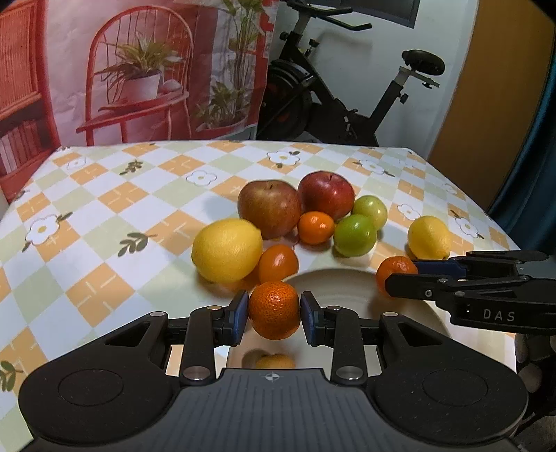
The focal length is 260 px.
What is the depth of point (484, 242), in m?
0.354
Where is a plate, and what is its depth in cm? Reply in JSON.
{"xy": [348, 289], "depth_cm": 23.4}
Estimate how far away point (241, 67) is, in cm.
100.3
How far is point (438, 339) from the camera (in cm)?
6.7
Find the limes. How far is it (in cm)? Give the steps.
Position in the image: (361, 229)
Opposite edges: (354, 214), (356, 257)
Size in the image = √((356 - 354)² + (257 - 214)²) = 43 px
True size ≈ 4.5 cm
Distance from the camera = focal length × true size / size in the image = 260 × 4.5 / 43 = 27.2 cm
